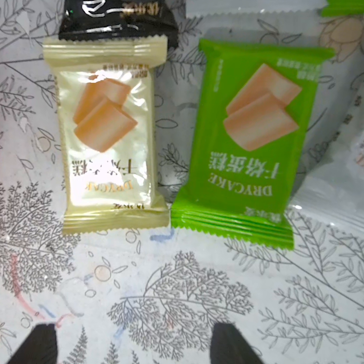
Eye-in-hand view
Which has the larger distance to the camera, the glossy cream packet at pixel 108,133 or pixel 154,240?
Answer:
pixel 154,240
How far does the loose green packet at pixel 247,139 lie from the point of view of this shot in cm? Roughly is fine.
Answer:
14
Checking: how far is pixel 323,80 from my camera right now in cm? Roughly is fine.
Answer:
15
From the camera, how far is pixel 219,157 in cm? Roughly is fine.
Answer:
14
